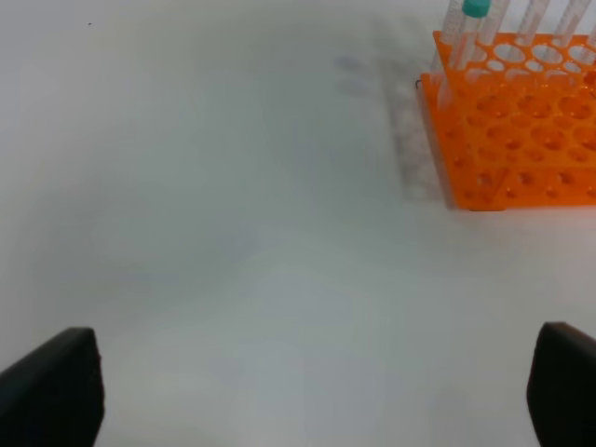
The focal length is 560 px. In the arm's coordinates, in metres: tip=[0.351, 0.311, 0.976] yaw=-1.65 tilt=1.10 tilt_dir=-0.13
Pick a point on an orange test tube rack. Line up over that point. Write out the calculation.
Orange test tube rack: pixel (514, 140)
Where the gripper would land: below the image
Offset right in the image ≈ 0.174 m
Offset up in the image ≈ 0.267 m
Image right, in the arm's axes = (cos(yaw), sin(yaw)) = (cos(-1.65), sin(-1.65)) = (-0.079, -0.997)
Image up, in the arm's axes = (-sin(yaw), cos(yaw)) = (0.997, -0.079)
Move = offset right × image right + offset up × image up = 0.174 × (-0.079, -0.997) + 0.267 × (0.997, -0.079) = (0.252, -0.195) m
Target = tip + move = (0.351, 0.311) + (0.252, -0.195) = (0.603, 0.116) m
Length of the move = √(0.252² + (-0.195)²) = 0.319 m
Lined up before moving (within 0.02 m)? 0.319 ≥ 0.02, so no
